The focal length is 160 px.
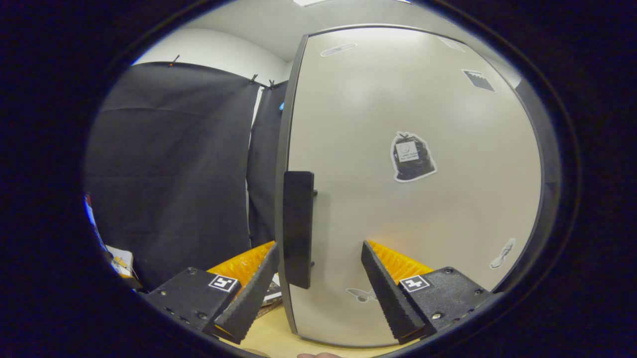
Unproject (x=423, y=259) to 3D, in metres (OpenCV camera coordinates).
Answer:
(0.098, 0.083, 0.113)

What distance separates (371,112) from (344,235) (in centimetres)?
14.3

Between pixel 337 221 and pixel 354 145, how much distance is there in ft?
0.28

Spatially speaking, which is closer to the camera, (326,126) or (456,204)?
(456,204)

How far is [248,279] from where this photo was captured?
0.08 metres

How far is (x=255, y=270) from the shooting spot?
88 millimetres

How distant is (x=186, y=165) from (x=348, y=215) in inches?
30.84

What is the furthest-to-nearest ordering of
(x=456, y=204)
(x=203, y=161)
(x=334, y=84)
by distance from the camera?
(x=203, y=161) > (x=334, y=84) > (x=456, y=204)

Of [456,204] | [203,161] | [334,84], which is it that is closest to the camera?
[456,204]

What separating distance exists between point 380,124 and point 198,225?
84.7 cm

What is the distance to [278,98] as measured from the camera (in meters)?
0.76

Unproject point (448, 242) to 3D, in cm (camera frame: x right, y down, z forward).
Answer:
(11.9, 6.3, 10.3)

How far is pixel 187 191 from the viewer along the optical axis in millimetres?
562

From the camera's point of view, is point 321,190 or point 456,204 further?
point 321,190

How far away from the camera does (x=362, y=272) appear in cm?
14.0

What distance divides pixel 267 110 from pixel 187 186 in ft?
2.06

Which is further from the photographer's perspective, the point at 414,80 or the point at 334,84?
the point at 334,84

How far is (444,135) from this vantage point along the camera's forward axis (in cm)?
10.7

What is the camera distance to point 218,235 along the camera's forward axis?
2.149ft

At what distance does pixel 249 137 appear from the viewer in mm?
803

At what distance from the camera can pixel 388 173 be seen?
0.436 feet

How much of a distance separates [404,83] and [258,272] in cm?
23.1

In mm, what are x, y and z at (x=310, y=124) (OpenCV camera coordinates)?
(-12, -74, 167)
